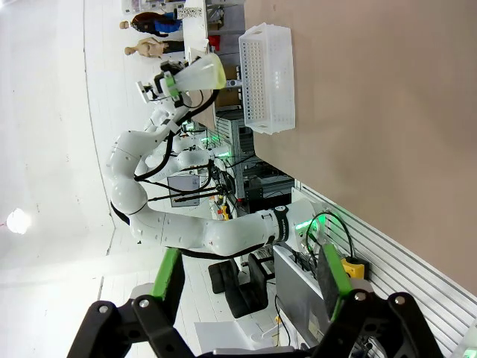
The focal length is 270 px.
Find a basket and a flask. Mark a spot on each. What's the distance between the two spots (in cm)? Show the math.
Basket: at (267, 78), depth ≈ 63.5 cm
Flask: at (198, 75), depth ≈ 67.4 cm
Offset across the image ≈ 17.8 cm
Depth offset = 67.4 - 63.5 = 3.9 cm
Total distance = √(offset across the image² + depth offset²) = √(17.8² + 3.9²) = 18.2 cm
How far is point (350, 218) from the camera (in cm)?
74.3
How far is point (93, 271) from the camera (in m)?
2.88
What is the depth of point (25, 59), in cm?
260.1
